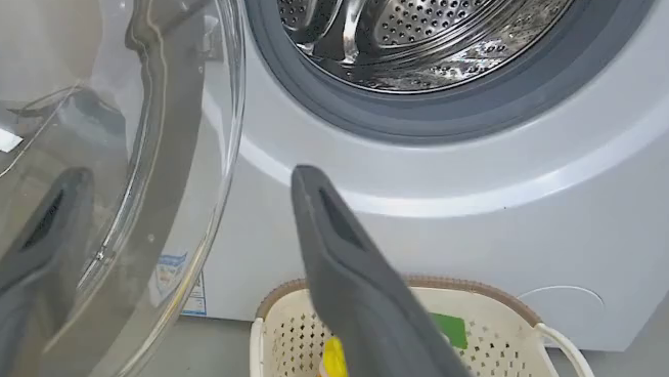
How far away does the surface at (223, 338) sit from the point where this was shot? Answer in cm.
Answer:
Around 68.1 cm.
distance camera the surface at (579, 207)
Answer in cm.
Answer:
Estimated at 56.3 cm.
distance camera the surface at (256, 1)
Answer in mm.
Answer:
Looks like 427 mm.
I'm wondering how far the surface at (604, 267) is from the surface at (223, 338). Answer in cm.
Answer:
Approximately 44.9 cm.
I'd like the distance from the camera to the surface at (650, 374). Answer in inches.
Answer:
Somewhere near 28.5 in.
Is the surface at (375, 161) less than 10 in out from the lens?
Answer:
No
